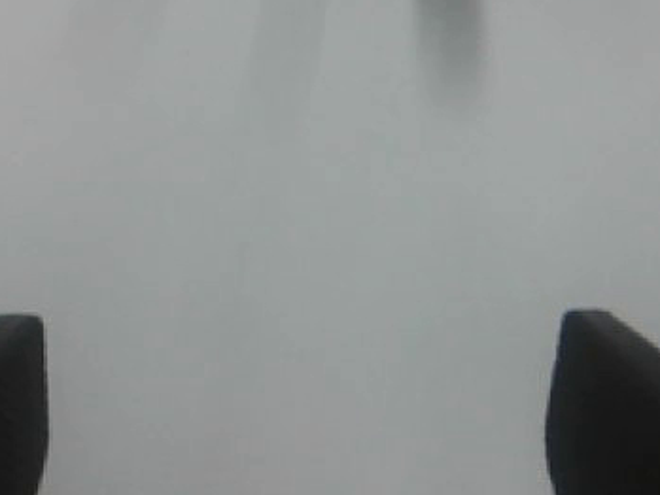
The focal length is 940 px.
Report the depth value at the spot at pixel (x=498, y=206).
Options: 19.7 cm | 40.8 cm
40.8 cm
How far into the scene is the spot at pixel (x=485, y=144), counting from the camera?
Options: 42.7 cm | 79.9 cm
42.7 cm
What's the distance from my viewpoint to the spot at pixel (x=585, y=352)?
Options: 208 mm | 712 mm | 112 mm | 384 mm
112 mm
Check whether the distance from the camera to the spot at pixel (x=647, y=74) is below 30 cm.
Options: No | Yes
No
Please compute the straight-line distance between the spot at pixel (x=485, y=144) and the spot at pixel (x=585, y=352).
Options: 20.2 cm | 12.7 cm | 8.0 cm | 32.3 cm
32.3 cm
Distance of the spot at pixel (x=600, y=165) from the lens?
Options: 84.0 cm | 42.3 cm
42.3 cm
